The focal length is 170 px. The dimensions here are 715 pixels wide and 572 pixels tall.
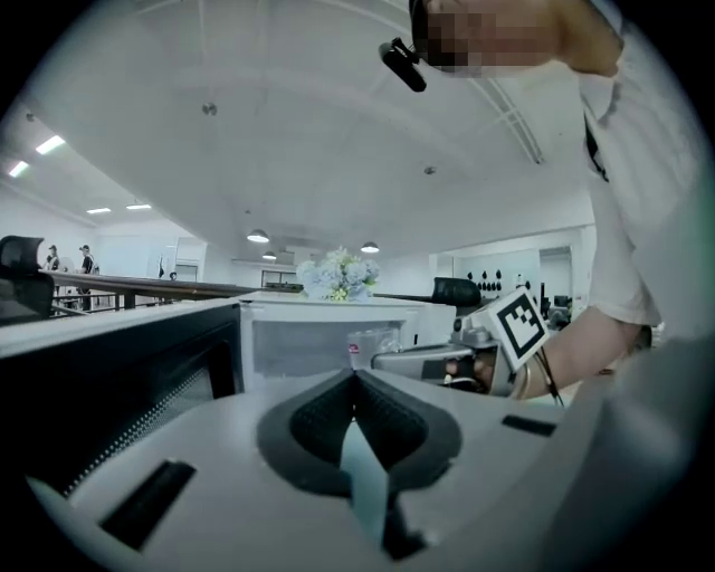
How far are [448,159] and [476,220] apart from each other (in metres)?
1.48

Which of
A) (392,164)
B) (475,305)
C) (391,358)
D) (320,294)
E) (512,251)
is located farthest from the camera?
(512,251)

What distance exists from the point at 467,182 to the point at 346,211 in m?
3.32

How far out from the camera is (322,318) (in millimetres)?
254

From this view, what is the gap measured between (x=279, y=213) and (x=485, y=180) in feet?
18.09

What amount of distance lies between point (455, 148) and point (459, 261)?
13.452ft

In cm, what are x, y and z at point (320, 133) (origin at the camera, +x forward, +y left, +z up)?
(223.5, 63.2, 256.5)

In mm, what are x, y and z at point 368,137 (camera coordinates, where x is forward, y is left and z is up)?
(2343, -179, 2533)

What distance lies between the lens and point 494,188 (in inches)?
104.71

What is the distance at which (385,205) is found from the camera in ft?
14.54

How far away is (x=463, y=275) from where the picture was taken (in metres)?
5.38

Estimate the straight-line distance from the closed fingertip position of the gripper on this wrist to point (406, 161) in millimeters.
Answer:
3765

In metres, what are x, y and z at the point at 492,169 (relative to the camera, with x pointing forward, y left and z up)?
(2.482, -2.741, 2.376)

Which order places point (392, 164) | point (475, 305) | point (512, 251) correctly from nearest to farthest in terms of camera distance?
point (475, 305), point (392, 164), point (512, 251)

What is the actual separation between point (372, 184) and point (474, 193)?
2.35 m

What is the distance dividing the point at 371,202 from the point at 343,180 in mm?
1108

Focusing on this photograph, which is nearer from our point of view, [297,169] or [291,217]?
[297,169]

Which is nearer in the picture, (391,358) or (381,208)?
(391,358)

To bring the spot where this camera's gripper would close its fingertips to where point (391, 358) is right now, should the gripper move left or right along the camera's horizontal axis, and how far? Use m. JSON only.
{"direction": "right", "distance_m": 0.028}

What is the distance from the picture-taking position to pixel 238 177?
289.2 centimetres

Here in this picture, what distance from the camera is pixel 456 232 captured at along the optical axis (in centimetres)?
367.8

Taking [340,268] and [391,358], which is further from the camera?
[340,268]

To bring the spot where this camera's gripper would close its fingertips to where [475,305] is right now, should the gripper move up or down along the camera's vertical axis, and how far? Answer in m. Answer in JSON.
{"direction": "down", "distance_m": 0.073}

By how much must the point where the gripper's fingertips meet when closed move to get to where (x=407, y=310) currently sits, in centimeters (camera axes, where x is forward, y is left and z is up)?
(21.0, -8.9, 0.5)

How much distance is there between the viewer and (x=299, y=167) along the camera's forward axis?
2.99m

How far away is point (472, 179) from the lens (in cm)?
290.1

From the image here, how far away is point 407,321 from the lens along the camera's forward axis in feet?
1.06
